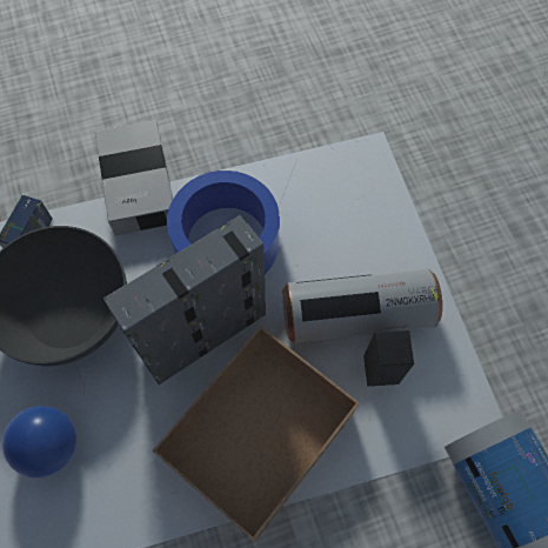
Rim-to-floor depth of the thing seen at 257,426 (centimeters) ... 4.2 cm
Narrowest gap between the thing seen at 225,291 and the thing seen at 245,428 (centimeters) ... 1.9 cm
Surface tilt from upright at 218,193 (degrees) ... 0°
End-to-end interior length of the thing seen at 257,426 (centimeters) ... 13.0 cm
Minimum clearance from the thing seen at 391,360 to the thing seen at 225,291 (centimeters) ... 9.7 cm
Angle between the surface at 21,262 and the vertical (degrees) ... 29°
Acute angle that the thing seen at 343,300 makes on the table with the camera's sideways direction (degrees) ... 7°
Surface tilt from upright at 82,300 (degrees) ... 90°
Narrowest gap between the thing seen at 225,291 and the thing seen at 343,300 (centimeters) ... 1.7 cm
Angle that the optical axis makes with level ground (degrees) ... 66°
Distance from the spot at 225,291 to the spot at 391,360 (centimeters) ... 14.2 cm
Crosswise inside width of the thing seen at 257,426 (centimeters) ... 10.0 cm
